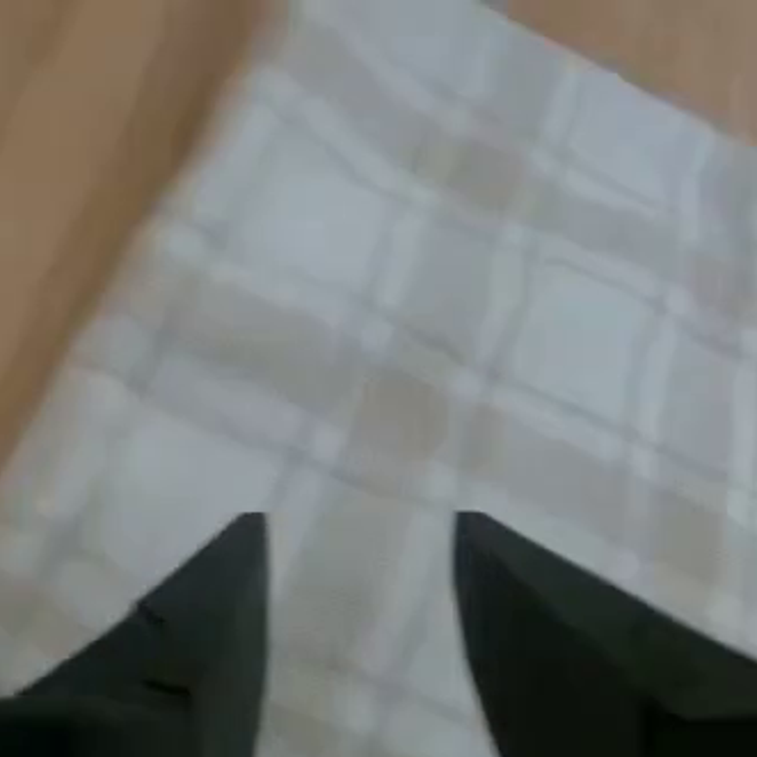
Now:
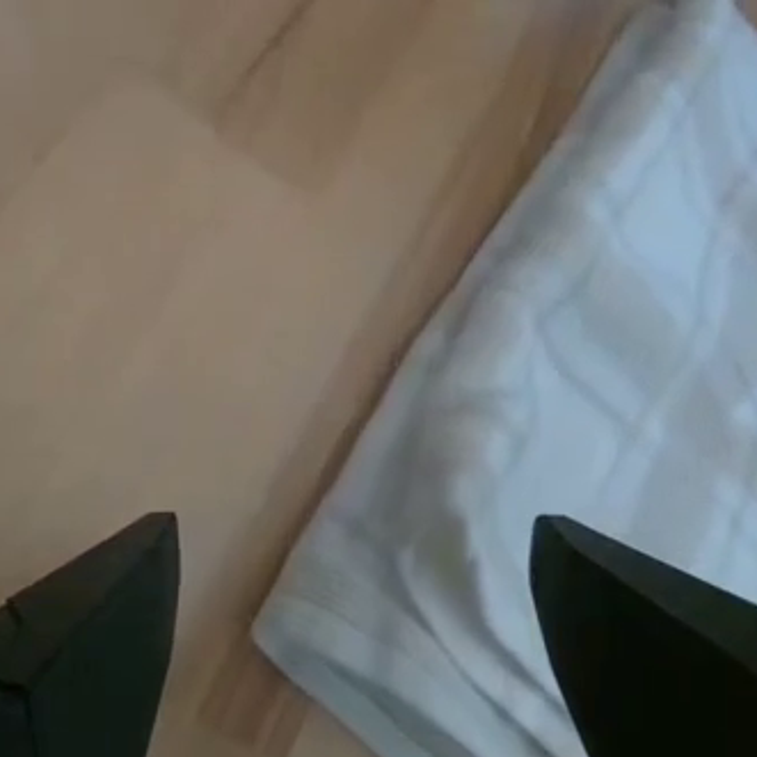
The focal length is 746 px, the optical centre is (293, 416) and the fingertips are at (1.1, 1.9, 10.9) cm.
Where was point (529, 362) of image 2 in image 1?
[118, 429]
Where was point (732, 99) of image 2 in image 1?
[377, 49]
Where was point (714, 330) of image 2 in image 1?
[390, 311]
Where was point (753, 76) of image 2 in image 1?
[401, 17]
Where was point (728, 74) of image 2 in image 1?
[357, 28]
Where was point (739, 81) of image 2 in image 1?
[379, 28]
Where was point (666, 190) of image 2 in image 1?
[315, 178]
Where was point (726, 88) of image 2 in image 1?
[359, 42]
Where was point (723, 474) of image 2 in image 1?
[430, 462]
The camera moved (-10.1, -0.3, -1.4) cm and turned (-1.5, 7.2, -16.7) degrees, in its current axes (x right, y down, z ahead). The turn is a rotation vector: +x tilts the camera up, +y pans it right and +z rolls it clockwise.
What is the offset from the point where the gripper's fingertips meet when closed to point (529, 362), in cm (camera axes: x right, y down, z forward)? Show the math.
In image 1: (118, 429)
Lens distortion: small
Corrected for the turn = (118, 429) rotated by (1.5, -7.2, 16.7) degrees = (23, 343)
Shift in x = 23 - 529 = -506 px
Pixels from centre = 23 - 293 = -270 px
Depth = (focal length * move right - pixels from centre * move ahead) / shift = (746 * (-10.1) - (-270) * (-1.4)) / (-506) = (-7534.6 - 378) / (-506) = -7912.6 / (-506) = 15.6 cm
Right of the camera = (x - centre x) * depth / focal length = (529 - 293) * 15.6 / 746 = 4.9 cm
Down from the camera = (y - centre y) * depth / focal length = (362 - 416) * 15.6 / 746 = -1.1 cm
From the fingertips = (right, down, depth) - fingertips = (4.9, -1.1, 15.6) - (1.1, 1.9, 10.9) = (3.8, -3.0, 4.7) cm
Between the fingers? no
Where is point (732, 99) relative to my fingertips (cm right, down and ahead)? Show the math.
In image 1: (377, 49)
Lens distortion: small
Corrected for the turn = (377, 49) rotated by (1.5, -7.2, 16.7) degrees = (389, 57)
Shift in x = 389 - 732 = -343 px
Pixels from centre = 389 - 293 = 96 px
Depth = (focal length * move right - pixels from centre * move ahead) / shift = (746 * (-10.1) - 96 * (-1.4)) / (-343) = (-7534.6 - (-134.4)) / (-343) = -7400.2 / (-343) = 21.6 cm
Right of the camera ≈ 12.9 cm
Down from the camera ≈ -9.3 cm
From the fingertips = (right, down, depth) - fingertips = (12.9, -9.3, 21.6) - (1.1, 1.9, 10.9) = (11.8, -11.2, 10.7) cm
Between the fingers? no
